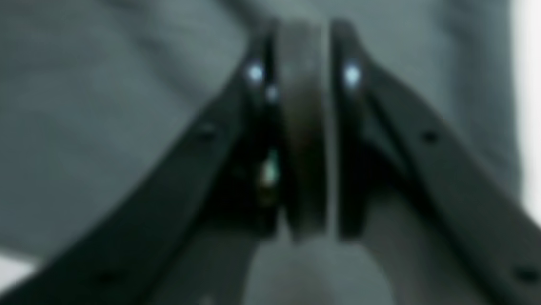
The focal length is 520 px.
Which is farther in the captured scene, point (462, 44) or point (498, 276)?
point (462, 44)

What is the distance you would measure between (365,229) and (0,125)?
0.122 m

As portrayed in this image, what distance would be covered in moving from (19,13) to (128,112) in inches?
1.74

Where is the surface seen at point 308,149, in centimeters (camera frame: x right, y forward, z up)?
(0.7, 9.6, 0.1)

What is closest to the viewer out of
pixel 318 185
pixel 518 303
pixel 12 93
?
pixel 518 303

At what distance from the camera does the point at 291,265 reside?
18.3 centimetres

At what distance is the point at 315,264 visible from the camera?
0.185 metres

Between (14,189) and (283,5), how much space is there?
102 millimetres

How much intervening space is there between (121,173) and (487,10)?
146 millimetres

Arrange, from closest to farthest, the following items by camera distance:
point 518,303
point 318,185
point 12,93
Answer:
point 518,303
point 318,185
point 12,93

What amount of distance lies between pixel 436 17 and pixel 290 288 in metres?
0.111

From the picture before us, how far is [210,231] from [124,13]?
11.8 cm

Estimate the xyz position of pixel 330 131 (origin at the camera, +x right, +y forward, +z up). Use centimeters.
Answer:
(1.1, 9.6, 0.4)

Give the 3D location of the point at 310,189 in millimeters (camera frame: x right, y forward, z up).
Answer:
(8, 98, -7)

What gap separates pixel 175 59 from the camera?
17.4 cm

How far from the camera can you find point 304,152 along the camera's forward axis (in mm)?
96

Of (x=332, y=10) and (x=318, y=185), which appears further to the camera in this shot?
(x=332, y=10)

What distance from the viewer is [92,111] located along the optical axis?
0.171 metres

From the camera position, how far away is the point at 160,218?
6.9cm

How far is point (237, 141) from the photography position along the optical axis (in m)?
0.086

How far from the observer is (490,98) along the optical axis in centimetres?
19.3

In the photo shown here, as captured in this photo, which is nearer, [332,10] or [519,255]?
[519,255]

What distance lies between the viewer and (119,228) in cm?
6.7
